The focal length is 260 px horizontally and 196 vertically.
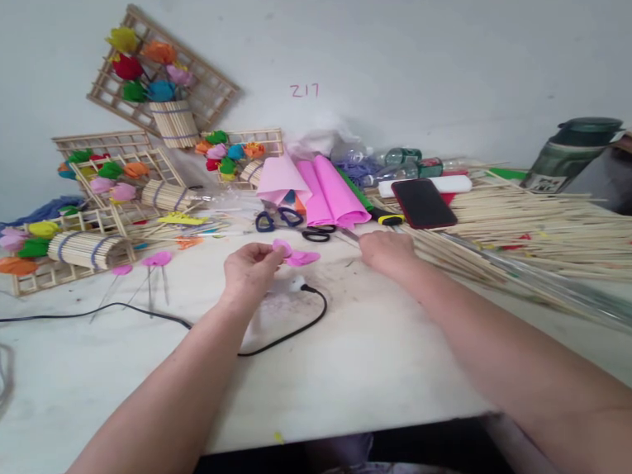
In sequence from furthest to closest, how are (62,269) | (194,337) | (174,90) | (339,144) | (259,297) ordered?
(339,144) > (174,90) > (62,269) > (259,297) > (194,337)

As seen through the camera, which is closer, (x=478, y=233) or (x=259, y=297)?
(x=259, y=297)

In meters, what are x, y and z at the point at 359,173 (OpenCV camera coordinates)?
(0.099, -0.198, 0.639)

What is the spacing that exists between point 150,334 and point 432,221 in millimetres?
512

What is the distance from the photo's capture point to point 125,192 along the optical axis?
18.80 inches

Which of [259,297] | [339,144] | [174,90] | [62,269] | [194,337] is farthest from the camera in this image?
[339,144]

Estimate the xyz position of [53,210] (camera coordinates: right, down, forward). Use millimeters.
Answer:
(-659, -91, 577)

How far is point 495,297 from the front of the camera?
1.201 feet

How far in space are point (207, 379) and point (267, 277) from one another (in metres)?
0.135

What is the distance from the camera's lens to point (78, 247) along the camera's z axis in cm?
38.5

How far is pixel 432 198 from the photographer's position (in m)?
0.536

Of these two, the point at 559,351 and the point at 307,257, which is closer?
the point at 559,351

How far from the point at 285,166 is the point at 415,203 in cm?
27.8

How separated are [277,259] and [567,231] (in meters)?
0.461

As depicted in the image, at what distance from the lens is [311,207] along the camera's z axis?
51.6 centimetres

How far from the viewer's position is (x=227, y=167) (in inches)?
22.59

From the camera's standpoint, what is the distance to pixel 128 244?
45.2cm

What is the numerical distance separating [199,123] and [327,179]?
1.120 ft

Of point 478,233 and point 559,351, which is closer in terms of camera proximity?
point 559,351

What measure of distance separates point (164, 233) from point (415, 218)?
498 millimetres

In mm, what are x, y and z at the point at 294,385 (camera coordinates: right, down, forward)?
(-23, 204, 258)

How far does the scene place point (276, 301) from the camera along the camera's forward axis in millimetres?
354

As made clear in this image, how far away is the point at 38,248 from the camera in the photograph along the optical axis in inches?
14.49
